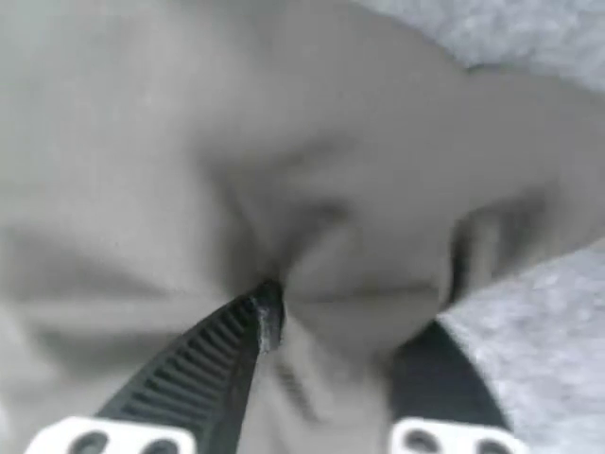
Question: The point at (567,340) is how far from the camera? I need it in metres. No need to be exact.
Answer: 0.11 m

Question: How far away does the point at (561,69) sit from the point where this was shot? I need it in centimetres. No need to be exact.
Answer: 9 cm

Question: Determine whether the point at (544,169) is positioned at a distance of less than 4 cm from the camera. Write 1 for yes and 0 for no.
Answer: 0

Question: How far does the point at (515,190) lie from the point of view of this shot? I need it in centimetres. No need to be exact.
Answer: 10 cm

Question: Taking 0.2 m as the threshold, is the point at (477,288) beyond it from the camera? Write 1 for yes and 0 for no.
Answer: 0

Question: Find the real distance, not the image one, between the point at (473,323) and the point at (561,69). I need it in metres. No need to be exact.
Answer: 0.06 m

